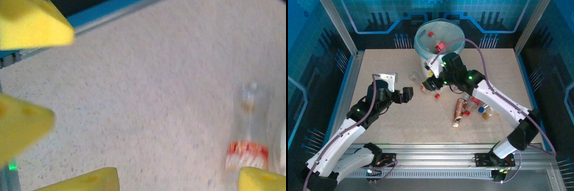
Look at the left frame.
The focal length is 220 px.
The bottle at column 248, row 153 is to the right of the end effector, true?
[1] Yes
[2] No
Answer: 1
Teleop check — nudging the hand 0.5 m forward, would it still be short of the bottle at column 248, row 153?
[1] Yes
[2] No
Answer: 2
